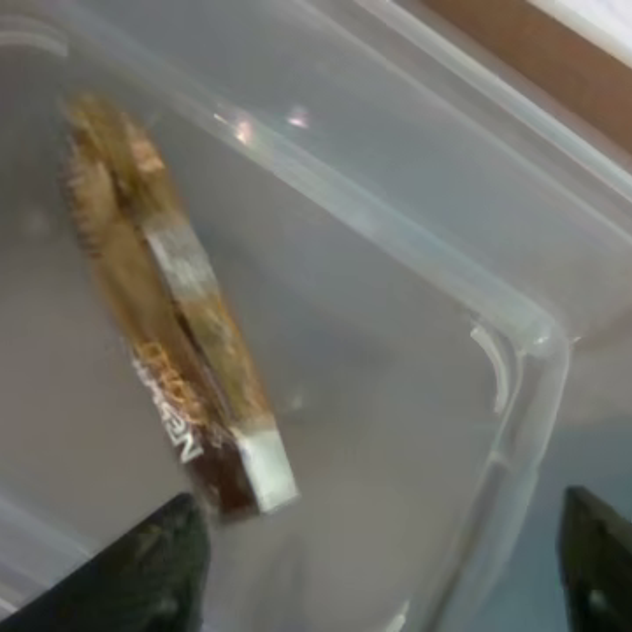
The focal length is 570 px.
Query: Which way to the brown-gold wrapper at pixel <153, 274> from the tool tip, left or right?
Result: Left.
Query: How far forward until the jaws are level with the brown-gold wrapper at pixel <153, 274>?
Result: 12.0 cm.
